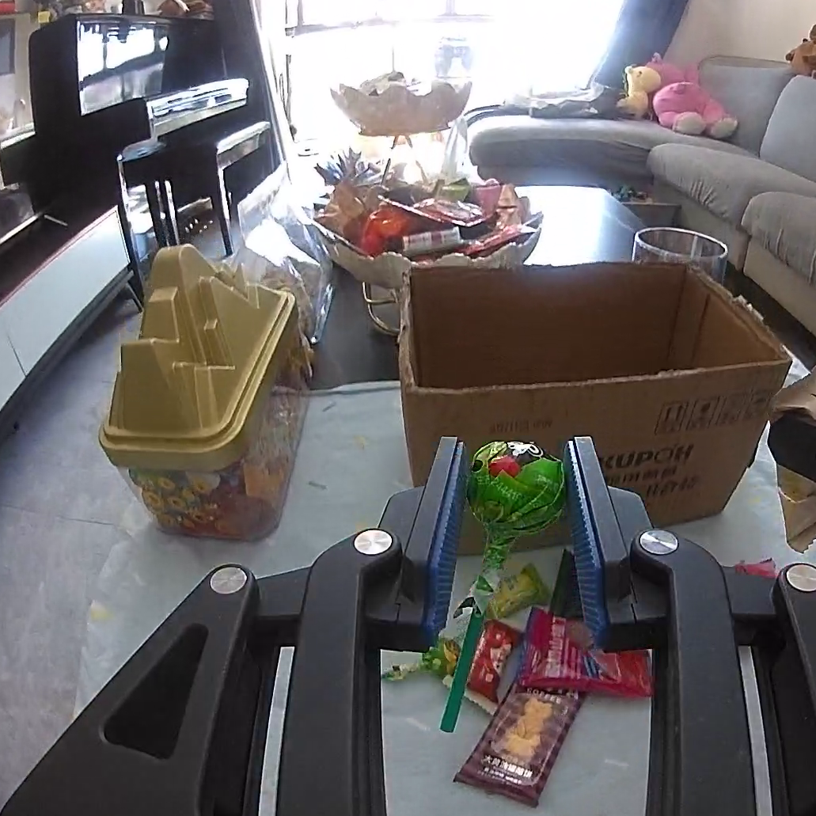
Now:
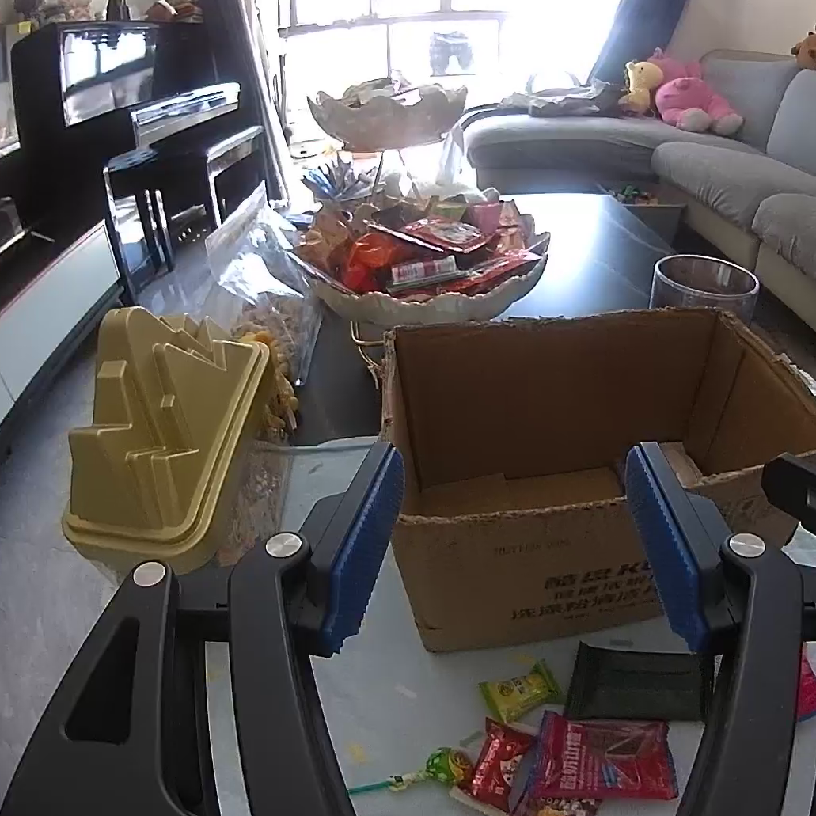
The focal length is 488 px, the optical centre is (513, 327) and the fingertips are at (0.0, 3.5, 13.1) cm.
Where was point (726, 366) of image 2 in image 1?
[694, 310]
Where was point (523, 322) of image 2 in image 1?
[517, 266]
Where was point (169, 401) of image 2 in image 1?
[212, 324]
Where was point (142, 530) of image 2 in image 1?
[181, 432]
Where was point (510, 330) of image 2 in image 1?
[506, 272]
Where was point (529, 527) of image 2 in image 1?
[518, 403]
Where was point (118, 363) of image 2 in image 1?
[169, 289]
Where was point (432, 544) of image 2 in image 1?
[439, 416]
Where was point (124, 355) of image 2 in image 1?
[176, 283]
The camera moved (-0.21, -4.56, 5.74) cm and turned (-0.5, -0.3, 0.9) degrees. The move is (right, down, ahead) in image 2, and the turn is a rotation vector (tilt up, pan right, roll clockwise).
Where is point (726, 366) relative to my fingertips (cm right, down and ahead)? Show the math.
Match in image 1: (694, 310)
Lens distortion: small
With the camera's turn undone = (694, 310) rotated by (0.5, 0.3, -0.9) degrees = (697, 303)
Disparity in y = 303 − 366 = -63 px
Pixels from centre = 303 − 327 = -24 px
Depth = (focal length × move down − pixels from centre × move ahead) / disparity = (488 × (-4.56) − (-24) × 5.74) / (-63) = (-2225.28 − (-137.76)) / (-63) = -2087.52 / (-63) = 33.1 cm
Right of the camera ≈ 15.5 cm
Down from the camera ≈ 2.9 cm
Offset = (right, down, depth) − fingertips = (15.5, 2.9, 33.1) − (0.0, 3.5, 13.1) = (15.5, -0.6, 20.0) cm
Between the fingers? no
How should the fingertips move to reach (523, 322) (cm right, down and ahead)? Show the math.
Match in image 1: (517, 266)
Lens distortion: small
With the camera's turn undone = (517, 266) rotated by (0.5, 0.3, -0.9) degrees = (519, 262)
Disparity in y = 262 − 322 = -60 px
Pixels from centre = 262 − 327 = -65 px
Depth = (focal length × move down − pixels from centre × move ahead) / disparity = (488 × (-4.56) − (-65) × 5.74) / (-60) = (-2225.28 − (-373.1)) / (-60) = -1852.18 / (-60) = 30.9 cm
Right of the camera = (x − centre x) × depth / focal length = (523 − 513) × 30.9 / 488 = 0.6 cm
Down from the camera = (y − centre y) × depth / focal length = (322 − 327) × 30.9 / 488 = -0.3 cm
Offset = (right, down, depth) − fingertips = (0.6, -0.3, 30.9) − (0.0, 3.5, 13.1) = (0.6, -3.8, 17.8) cm
Between the fingers? no
